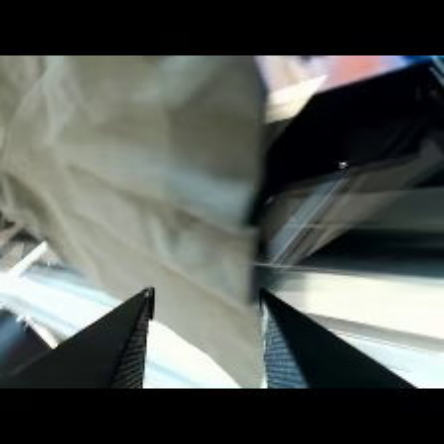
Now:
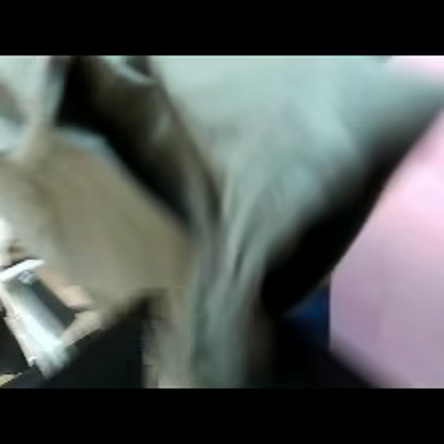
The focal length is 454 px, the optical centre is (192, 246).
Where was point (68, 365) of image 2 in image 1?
on the gripper
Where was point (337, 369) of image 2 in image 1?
on the gripper
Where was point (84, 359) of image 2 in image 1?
on the gripper
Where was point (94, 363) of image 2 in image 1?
on the gripper
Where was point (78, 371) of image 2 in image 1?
on the gripper
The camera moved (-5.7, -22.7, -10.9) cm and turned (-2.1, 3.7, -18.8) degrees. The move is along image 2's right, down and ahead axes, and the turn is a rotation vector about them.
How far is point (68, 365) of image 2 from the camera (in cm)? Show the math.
Same point in image 1: it moves with the camera, so can't triangulate
Estimated depth ≈ 10.8 cm
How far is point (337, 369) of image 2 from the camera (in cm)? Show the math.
Same point in image 1: it moves with the camera, so can't triangulate
Estimated depth ≈ 10.5 cm
